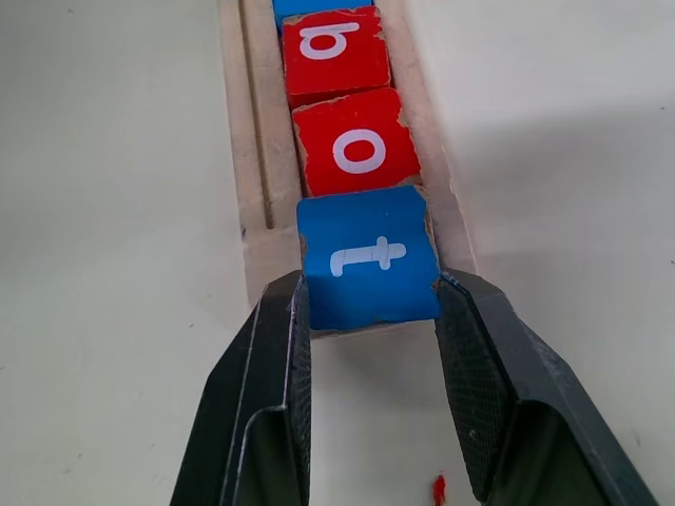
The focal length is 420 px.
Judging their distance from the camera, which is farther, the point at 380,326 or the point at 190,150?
the point at 190,150

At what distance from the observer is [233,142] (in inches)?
5.11

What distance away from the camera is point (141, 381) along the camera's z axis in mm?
113

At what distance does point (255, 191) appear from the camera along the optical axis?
0.124 m

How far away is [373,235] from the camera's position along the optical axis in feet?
0.318

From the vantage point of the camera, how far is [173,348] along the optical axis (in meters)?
0.114

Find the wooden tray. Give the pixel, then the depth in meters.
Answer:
[233,125], 0.131 meters

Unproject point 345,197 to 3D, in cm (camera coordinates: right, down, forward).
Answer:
(0.3, -1.3, 10.2)

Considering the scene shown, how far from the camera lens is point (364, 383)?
102 millimetres

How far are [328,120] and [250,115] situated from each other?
0.028 metres

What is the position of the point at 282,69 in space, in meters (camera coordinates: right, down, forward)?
(-0.016, -0.059, 0.133)

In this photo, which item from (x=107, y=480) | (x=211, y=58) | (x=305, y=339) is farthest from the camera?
(x=211, y=58)

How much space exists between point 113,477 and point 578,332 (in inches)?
4.96

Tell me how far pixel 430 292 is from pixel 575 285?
4.7cm

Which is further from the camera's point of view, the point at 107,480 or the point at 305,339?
the point at 107,480

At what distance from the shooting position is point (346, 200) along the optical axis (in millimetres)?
101

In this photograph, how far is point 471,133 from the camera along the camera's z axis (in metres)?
0.127

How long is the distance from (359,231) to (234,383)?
1.88 inches
